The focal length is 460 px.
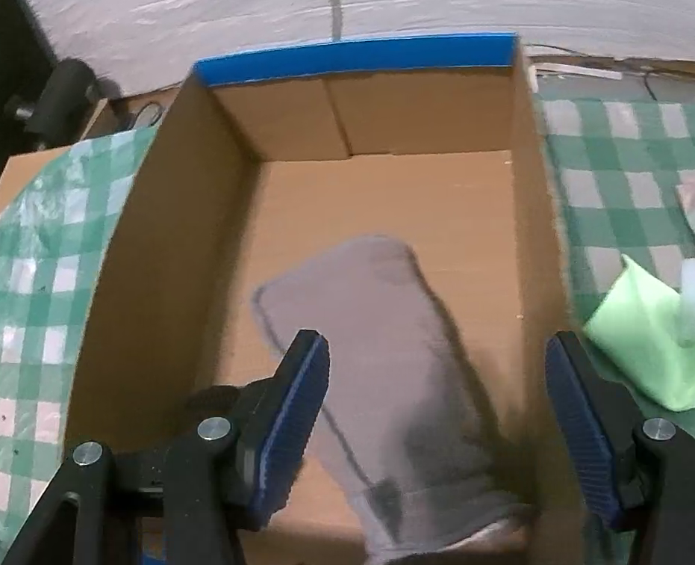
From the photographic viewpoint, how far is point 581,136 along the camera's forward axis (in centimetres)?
32.2

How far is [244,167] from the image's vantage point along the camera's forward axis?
1.206ft

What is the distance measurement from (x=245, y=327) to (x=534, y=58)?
34.00 inches

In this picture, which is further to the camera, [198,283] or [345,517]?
[198,283]

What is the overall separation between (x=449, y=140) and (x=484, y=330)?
144mm

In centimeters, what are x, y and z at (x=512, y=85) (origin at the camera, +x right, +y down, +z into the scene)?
(10.3, -12.5, 25.9)

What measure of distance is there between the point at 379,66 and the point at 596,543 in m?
0.32

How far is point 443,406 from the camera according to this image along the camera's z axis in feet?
0.73

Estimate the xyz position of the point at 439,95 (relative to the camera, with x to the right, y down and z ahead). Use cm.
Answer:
(5.9, -12.4, 28.2)

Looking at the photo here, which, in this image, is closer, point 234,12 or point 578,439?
point 578,439

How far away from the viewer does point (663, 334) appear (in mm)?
255

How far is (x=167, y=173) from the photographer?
0.28 metres

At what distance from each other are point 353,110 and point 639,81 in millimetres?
877

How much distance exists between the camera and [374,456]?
21.4 cm

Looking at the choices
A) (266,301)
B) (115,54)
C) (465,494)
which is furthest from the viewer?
(115,54)

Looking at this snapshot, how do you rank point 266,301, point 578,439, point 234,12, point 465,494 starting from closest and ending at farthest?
point 578,439
point 465,494
point 266,301
point 234,12

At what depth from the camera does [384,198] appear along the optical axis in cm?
33.6

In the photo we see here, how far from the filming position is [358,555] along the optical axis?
0.781ft

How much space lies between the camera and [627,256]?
11.09 inches

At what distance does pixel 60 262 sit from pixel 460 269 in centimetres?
36.8

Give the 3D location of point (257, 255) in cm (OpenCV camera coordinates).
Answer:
(-6.7, -1.9, 33.9)

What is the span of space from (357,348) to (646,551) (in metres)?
0.21
